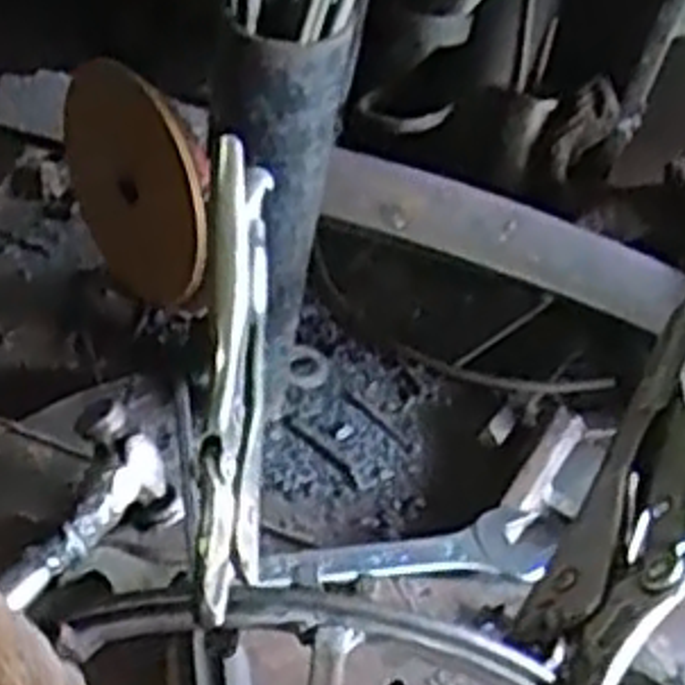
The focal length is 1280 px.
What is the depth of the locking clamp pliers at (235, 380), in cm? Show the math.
Opposite edges: (239, 138), (217, 627)
Real span across the view ≈ 16.5 cm
Span in pixels = sqrt((239 - 217)^2 + (627 - 138)^2) = 489 px
Depth = focal length * real span / span in pixels = 1280 * 16.5 / 489 = 43.2 cm
